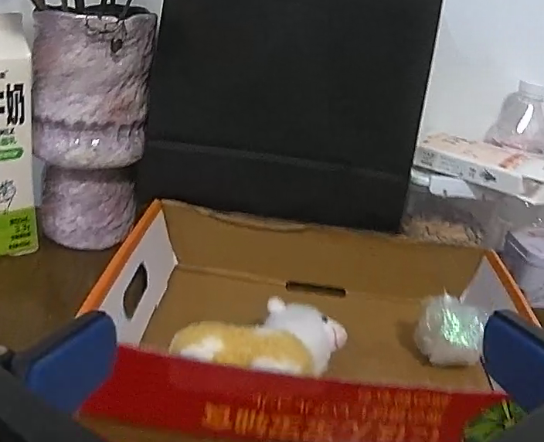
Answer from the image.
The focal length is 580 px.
1. Relative to the camera, is the point at x=433, y=182 farther off than the point at x=433, y=380?
Yes.
2. Tell me if the point at x=294, y=307 is nearer to the camera than 620 mm.
Yes.
3. If you stretched a string from the point at x=358, y=152 straight to the point at x=294, y=307, how long would it be, in millimetres? Reply in plain English.
Straight-line distance, the point at x=358, y=152 to the point at x=294, y=307: 172 mm.
4. Say how far the point at x=358, y=12 is from the point at x=421, y=174. [millimetres] Use a full sentence.
A string stretched from the point at x=358, y=12 to the point at x=421, y=174 would measure 169 mm.
